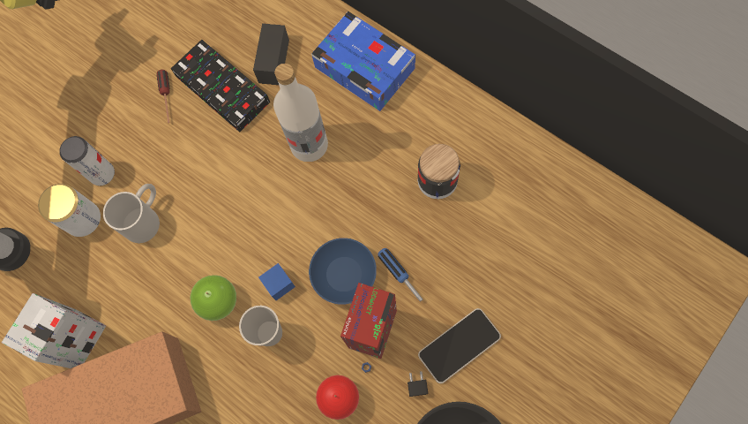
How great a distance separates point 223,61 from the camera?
147.2 centimetres

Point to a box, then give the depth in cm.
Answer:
(53, 333), 119.3 cm

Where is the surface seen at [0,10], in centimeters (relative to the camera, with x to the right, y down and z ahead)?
(-81.5, -44.0, 157.9)

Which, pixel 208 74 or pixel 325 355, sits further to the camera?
pixel 208 74

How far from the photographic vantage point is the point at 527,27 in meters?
1.199

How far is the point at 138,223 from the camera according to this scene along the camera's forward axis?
4.355 ft

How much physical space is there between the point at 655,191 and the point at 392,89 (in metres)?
0.543

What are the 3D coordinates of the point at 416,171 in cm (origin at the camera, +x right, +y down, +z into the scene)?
(8.4, -7.9, 142.1)

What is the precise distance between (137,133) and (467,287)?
28.89 inches

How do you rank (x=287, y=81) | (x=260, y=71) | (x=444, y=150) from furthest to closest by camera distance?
(x=260, y=71) > (x=444, y=150) > (x=287, y=81)

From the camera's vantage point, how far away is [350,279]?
1.359 meters

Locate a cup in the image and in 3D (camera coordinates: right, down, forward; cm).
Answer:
(260, 326), at (-21.0, 21.2, 134.1)

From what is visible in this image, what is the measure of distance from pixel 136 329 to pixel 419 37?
79.7 centimetres

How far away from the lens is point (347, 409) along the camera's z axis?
1238 mm

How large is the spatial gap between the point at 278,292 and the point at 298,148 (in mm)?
275

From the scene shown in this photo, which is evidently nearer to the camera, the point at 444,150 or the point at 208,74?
the point at 444,150

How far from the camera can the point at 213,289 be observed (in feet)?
4.244

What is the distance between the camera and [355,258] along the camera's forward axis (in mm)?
1369

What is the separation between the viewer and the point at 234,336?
1.342 metres
